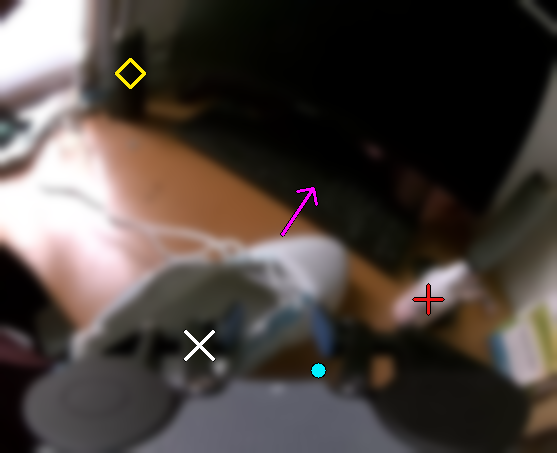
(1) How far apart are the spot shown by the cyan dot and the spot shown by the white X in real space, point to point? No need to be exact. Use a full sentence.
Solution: The spot shown by the cyan dot and the spot shown by the white X sit about 190 mm from each other.
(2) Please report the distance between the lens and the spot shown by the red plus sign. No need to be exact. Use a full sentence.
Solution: In this image, the depth of the spot shown by the red plus sign is roughly 230 mm.
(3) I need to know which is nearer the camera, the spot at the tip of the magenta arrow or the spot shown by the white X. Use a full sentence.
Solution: Looking at the spot at the tip of the magenta arrow and the spot shown by the white X, the camera sits closer to the spot shown by the white X.
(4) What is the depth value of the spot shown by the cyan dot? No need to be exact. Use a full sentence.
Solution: The distance between the lens and the spot shown by the cyan dot is 230 mm.
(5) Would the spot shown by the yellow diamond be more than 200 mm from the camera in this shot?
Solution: Yes
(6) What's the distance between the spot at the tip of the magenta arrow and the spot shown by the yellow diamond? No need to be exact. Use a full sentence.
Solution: The 3D distance between the spot at the tip of the magenta arrow and the spot shown by the yellow diamond comes to 410 mm.
